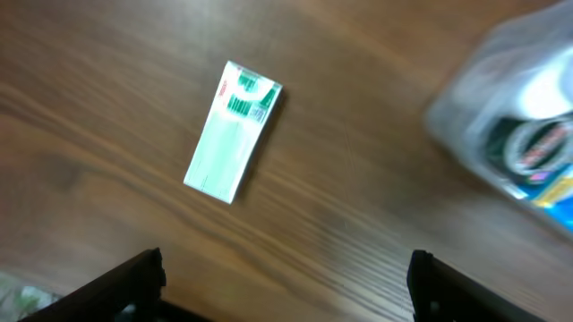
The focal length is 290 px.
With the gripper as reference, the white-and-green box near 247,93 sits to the left.
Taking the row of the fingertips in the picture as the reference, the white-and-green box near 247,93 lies above it.
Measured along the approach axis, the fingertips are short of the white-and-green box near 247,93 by 7.0 in.
